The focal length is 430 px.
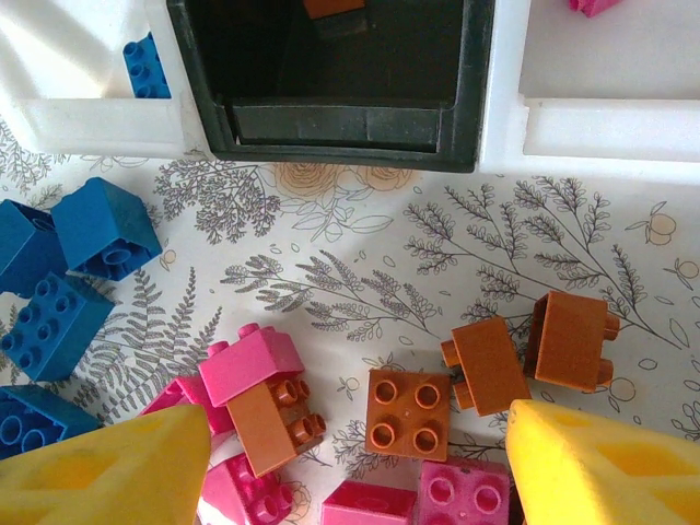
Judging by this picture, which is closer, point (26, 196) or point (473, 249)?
point (473, 249)

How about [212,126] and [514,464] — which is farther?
[212,126]

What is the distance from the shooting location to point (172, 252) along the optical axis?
0.230 metres

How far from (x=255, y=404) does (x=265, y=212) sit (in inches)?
3.85

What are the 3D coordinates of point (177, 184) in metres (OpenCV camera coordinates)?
(-0.099, -0.044, 0.239)

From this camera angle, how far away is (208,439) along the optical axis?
0.095 meters

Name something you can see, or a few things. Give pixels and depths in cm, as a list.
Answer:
- black tray [339, 120]: 17.7 cm

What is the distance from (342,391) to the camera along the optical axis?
192 mm

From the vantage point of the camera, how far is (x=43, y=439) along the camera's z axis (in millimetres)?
201

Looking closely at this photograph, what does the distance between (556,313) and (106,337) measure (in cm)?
22.0

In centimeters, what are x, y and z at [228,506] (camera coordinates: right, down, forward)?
(-4.8, 9.3, 16.1)

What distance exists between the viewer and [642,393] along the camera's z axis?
16.3 centimetres

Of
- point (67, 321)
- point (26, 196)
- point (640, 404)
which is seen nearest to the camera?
point (640, 404)

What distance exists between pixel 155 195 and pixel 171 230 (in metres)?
0.025

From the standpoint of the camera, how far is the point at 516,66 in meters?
0.144

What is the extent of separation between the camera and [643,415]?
0.162 m

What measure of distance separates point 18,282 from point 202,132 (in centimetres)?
13.4

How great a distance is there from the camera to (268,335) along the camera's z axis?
0.179 metres
